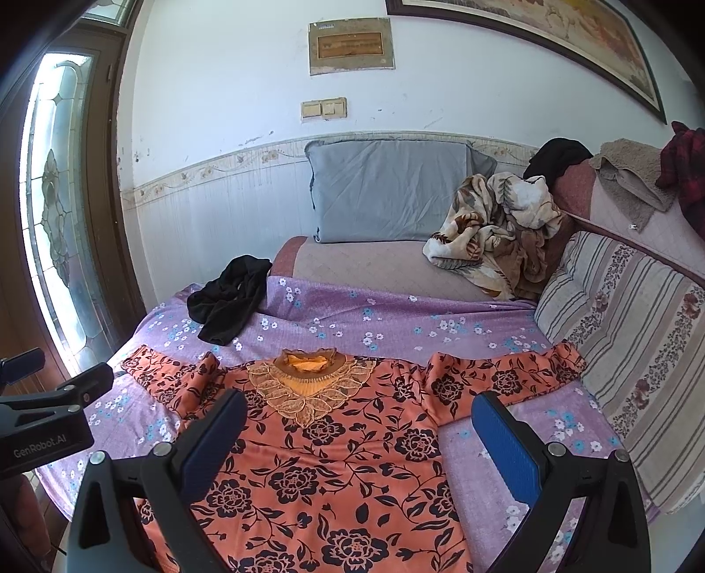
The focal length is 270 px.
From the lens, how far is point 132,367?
564mm

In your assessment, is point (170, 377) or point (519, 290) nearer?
point (170, 377)

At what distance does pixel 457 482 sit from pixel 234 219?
1128mm

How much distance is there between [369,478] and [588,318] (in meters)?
0.634

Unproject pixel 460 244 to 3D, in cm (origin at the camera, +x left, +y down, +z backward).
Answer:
(-29.4, -18.7, -71.6)

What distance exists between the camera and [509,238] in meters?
0.727

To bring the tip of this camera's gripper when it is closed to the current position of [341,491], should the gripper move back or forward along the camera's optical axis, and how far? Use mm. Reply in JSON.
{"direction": "forward", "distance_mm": 192}

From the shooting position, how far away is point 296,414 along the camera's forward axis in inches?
18.42

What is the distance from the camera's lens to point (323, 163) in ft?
2.651

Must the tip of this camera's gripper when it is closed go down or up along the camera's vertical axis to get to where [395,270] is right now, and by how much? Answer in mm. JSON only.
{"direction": "up", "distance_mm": 151}

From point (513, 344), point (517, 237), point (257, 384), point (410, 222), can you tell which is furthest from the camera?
point (410, 222)

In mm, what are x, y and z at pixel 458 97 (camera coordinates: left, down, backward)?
(-386, -817, -748)

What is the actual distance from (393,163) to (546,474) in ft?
3.009

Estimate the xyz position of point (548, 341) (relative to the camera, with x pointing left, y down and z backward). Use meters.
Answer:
(-0.540, 0.089, -0.622)

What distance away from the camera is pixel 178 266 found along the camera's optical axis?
1.092m

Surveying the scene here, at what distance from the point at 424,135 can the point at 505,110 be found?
0.396m

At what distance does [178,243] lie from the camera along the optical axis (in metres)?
1.040

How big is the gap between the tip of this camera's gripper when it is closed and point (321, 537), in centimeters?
28.4

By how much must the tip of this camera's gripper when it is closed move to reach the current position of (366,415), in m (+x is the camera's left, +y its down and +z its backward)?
(-0.016, 0.152, -0.332)

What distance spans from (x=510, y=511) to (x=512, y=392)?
0.255 metres

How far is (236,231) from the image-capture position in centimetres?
101.2

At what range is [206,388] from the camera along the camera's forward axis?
1.637 ft

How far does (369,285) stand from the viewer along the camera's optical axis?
2.525 feet

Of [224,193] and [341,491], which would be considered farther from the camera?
[224,193]

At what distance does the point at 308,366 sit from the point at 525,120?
122.8 centimetres

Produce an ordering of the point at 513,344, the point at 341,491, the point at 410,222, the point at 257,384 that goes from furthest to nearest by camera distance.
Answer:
the point at 410,222
the point at 513,344
the point at 257,384
the point at 341,491

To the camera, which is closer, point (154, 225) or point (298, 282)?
point (298, 282)
